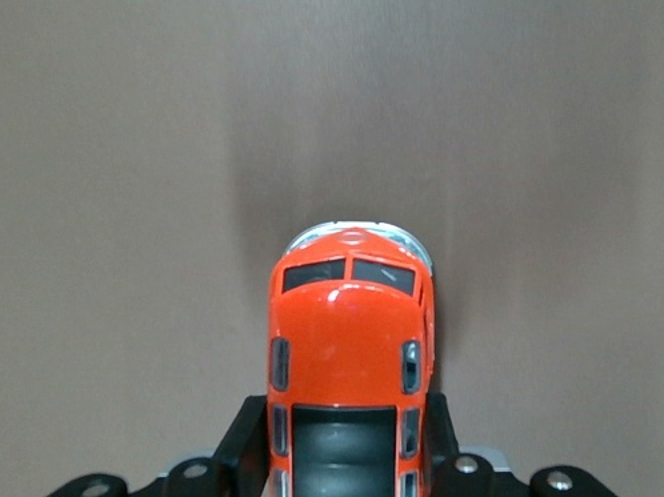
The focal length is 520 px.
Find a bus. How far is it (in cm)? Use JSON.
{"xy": [352, 281], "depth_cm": 13.7}
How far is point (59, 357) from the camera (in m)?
0.189
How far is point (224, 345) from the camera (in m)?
0.185
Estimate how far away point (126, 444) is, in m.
0.191
